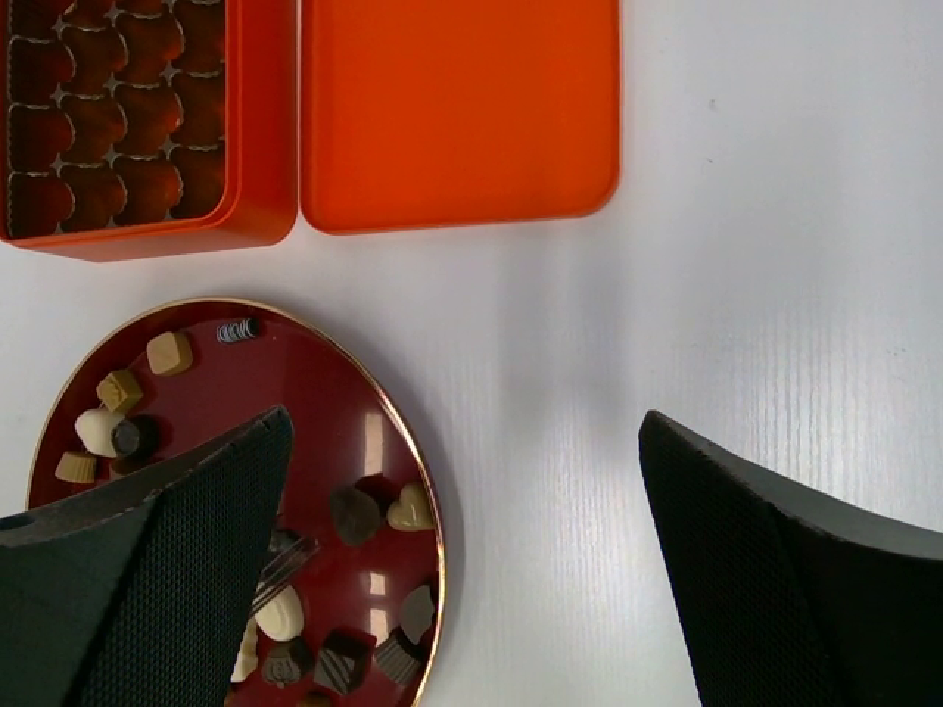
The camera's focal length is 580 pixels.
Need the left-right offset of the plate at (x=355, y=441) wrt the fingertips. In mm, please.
Left 66 millimetres
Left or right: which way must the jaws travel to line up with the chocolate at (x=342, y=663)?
Left
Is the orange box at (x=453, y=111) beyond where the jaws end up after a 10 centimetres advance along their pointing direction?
Yes
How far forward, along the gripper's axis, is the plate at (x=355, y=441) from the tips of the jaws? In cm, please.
9.3 centimetres
